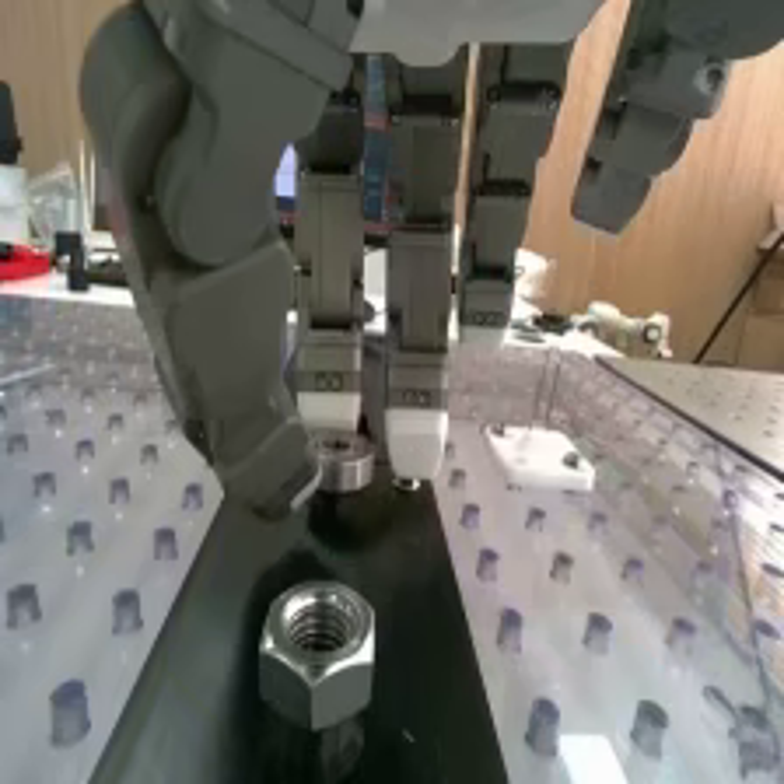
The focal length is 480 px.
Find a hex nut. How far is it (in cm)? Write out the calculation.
Location: (299, 666)
Opposite edges: (260, 656), (372, 656)
Size in pixels = 372 - 260 = 112 px
Real size ~ 1.8 cm
Distance = focal length * real size / size in pixels = 480 * 1.8 / 112 = 7.7 cm
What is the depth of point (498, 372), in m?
0.345
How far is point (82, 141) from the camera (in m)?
2.471
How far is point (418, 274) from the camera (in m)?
0.162
